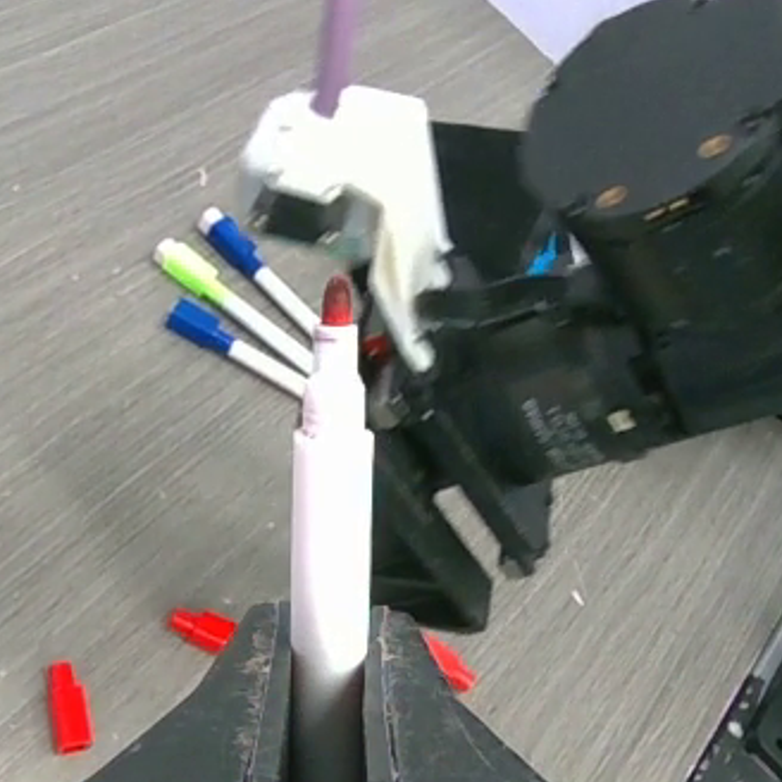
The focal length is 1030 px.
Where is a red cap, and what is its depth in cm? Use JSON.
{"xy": [70, 721], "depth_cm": 38.4}
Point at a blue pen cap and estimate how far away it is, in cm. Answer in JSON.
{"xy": [189, 318], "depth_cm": 49.2}
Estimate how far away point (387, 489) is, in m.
0.301
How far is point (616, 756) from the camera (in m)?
0.486
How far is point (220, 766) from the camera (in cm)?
8.7
